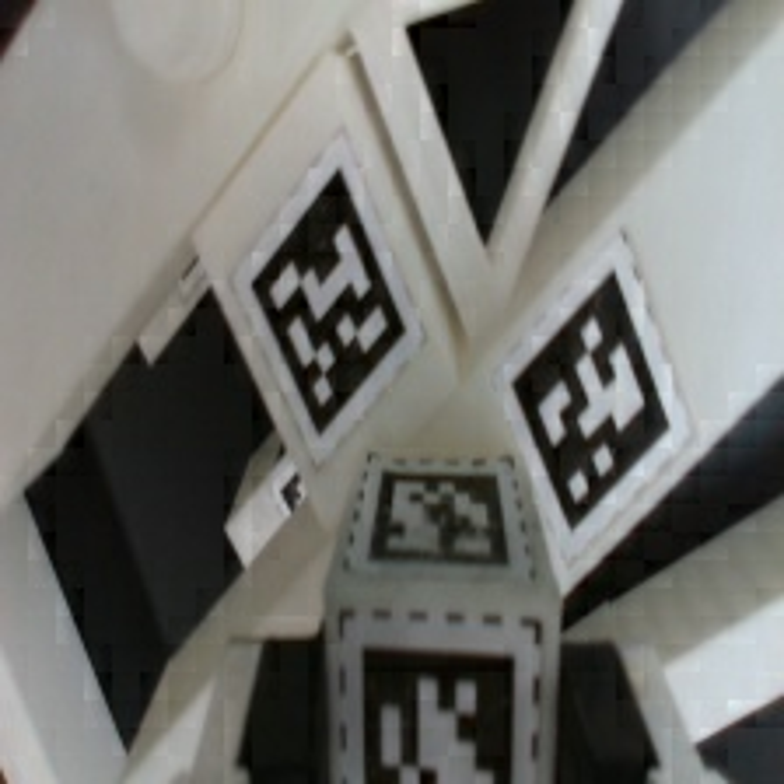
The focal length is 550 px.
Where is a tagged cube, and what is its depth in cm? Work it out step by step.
Location: (442, 600)
Edges: (327, 619), (558, 619)
Size in the image = 558 - 327 = 231 px
Physical size ~ 2.8 cm
Distance = focal length * physical size / size in the image = 550 * 2.8 / 231 = 6.7 cm
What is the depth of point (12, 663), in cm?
21.3
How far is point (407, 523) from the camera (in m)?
0.08
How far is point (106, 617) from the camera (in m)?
0.24
